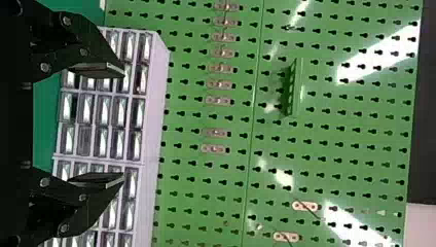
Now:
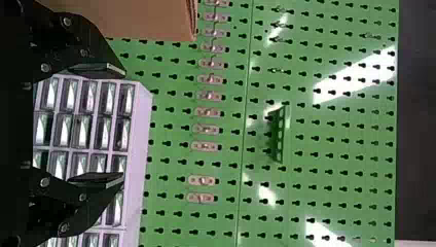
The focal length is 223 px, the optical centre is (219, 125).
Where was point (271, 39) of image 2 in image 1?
out of view
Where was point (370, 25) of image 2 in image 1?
out of view
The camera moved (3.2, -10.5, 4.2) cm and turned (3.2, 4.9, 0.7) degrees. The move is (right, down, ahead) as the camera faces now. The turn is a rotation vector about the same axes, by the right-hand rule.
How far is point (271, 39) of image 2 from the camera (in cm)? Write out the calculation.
In image 1: out of view, so can't triangulate
Depth ~ 79.1 cm
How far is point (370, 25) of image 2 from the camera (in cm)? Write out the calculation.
In image 1: out of view, so can't triangulate
Depth ~ 80.2 cm
